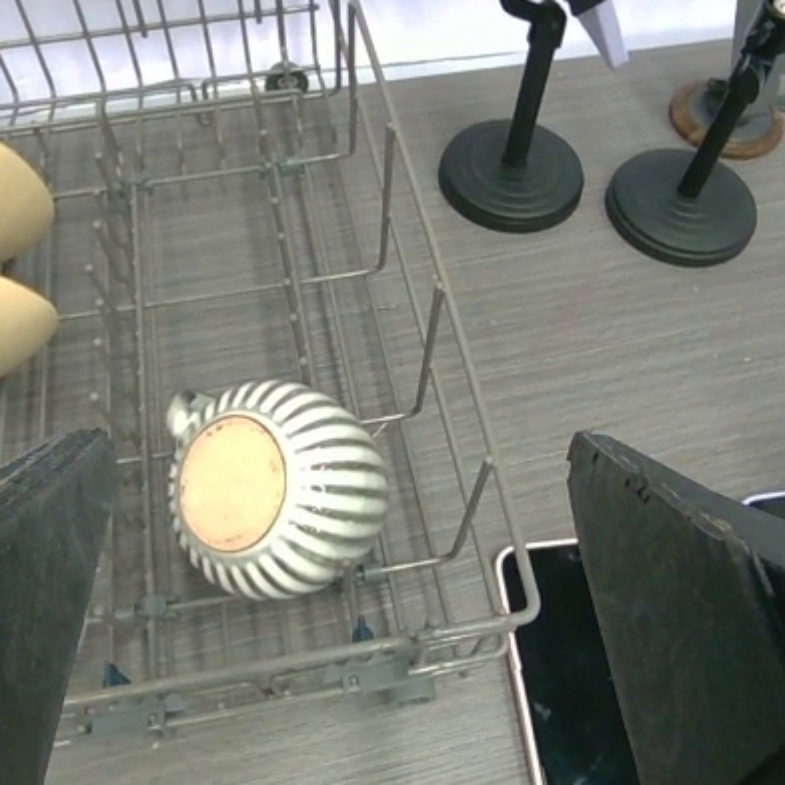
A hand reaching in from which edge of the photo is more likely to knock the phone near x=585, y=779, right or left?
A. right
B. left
A
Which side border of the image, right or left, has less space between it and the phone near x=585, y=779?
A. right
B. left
A
